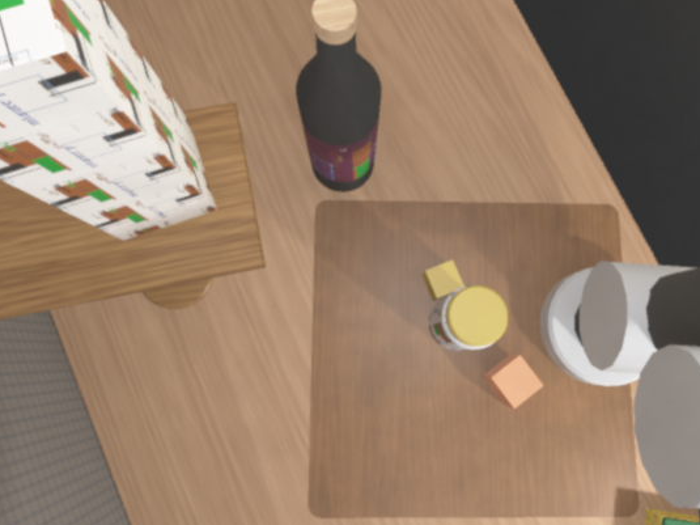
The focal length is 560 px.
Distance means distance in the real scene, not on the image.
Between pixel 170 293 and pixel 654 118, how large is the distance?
0.959 metres

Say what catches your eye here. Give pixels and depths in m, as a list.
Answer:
- jar [469,318]: 0.516 m
- cube [513,381]: 0.591 m
- bottle [339,98]: 0.455 m

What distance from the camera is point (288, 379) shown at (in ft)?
2.076

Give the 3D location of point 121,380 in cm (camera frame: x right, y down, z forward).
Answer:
(-25.6, 13.2, 63.4)

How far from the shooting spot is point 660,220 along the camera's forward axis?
118.4 centimetres

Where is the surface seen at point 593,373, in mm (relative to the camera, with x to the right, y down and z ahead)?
(265, 121, 597)

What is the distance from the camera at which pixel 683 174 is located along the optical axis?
3.459 ft

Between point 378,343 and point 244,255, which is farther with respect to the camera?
point 378,343

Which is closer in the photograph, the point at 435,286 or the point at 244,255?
the point at 244,255

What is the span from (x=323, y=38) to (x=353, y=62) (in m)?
0.045

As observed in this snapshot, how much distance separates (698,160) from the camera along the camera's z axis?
1.002 m

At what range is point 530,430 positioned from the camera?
2.038 ft

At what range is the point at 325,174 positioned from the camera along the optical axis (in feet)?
2.029

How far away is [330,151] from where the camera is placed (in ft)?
1.760

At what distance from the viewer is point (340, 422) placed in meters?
0.624

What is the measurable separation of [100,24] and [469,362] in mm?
508

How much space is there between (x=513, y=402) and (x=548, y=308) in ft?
0.371
